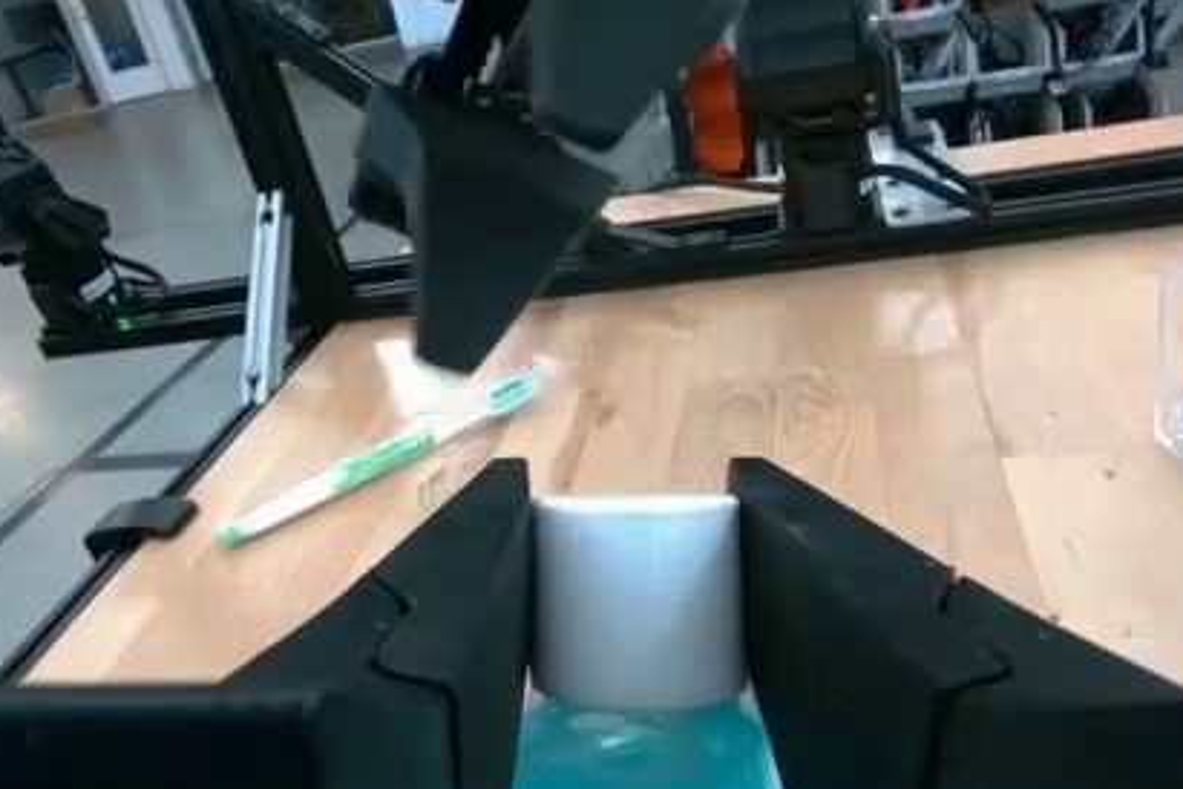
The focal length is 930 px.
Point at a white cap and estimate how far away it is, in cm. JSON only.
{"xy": [637, 614], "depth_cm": 9.4}
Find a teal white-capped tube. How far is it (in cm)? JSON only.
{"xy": [516, 390], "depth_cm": 53.4}
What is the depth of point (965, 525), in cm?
35.9
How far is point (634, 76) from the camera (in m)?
0.13
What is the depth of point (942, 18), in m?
1.93
